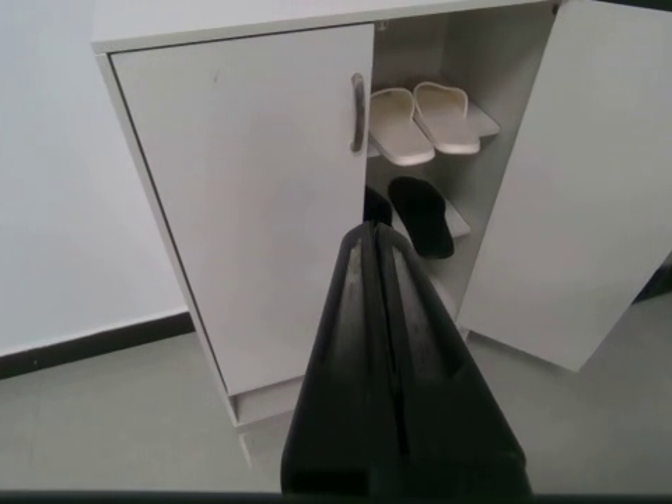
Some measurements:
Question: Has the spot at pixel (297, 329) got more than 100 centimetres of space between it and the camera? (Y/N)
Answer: N

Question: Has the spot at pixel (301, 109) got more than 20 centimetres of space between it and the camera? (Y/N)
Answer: Y

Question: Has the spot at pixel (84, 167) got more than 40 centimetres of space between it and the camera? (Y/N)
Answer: Y

